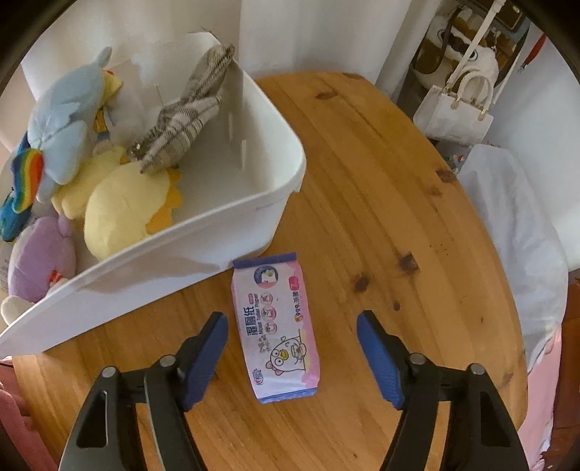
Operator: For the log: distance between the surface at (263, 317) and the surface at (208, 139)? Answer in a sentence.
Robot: Taking depth into account, the surface at (263, 317) and the surface at (208, 139) are 16.9 centimetres apart.
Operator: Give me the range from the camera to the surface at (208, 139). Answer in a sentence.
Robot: The range from the camera to the surface at (208, 139) is 18.4 centimetres.
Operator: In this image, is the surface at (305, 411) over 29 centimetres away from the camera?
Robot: nope
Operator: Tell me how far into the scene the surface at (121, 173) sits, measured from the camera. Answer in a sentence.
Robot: The surface at (121, 173) lies at roughly 11.0 centimetres from the camera.
